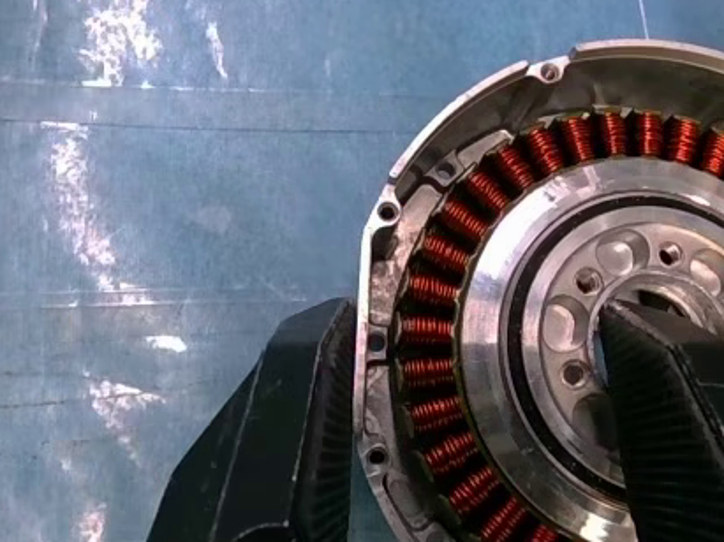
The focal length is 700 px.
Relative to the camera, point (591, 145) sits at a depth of 10.9 centimeters.
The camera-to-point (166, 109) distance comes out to 12.9 centimeters.
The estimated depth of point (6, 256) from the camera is 11.7 centimeters.
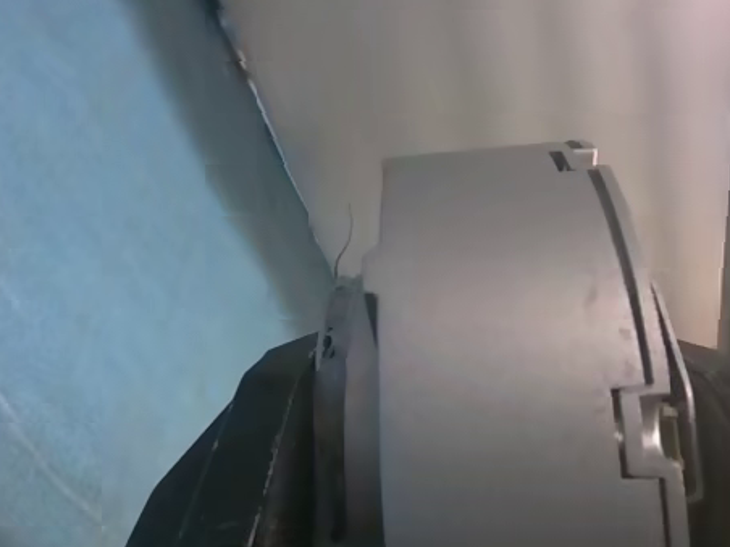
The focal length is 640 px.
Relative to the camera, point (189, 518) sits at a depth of 6.4 centimeters.
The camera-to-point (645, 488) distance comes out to 6.1 centimeters.
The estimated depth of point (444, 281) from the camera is 7.3 centimeters.
